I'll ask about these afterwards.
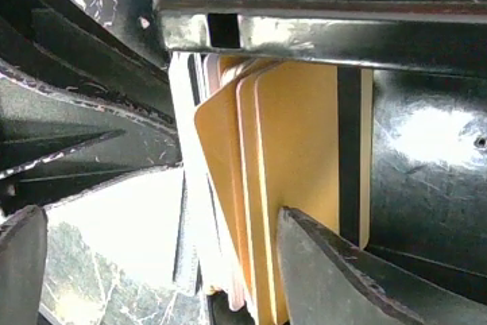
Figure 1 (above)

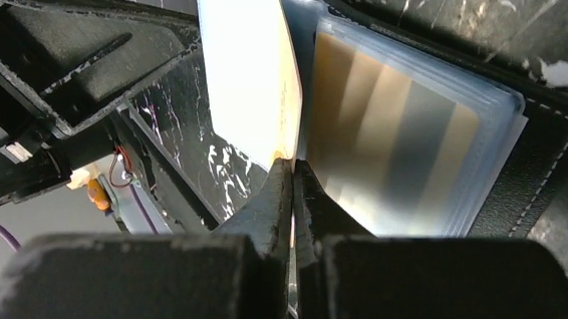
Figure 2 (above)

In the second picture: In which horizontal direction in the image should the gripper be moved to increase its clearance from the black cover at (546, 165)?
left

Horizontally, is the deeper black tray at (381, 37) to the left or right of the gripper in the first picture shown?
right

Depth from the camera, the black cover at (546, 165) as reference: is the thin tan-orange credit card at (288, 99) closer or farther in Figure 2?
farther

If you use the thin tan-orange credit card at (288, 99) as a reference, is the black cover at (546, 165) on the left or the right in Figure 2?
right

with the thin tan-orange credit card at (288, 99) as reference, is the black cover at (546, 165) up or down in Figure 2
down

